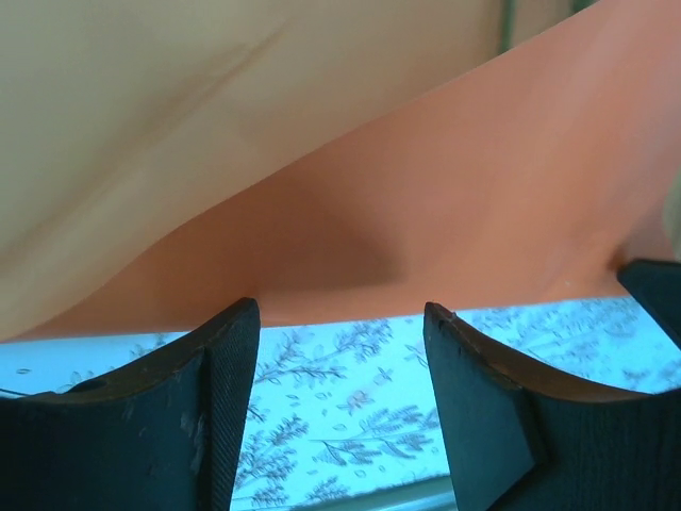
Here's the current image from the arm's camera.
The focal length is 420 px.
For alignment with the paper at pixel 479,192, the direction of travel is right.
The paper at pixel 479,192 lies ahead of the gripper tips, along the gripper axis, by 6.7cm.
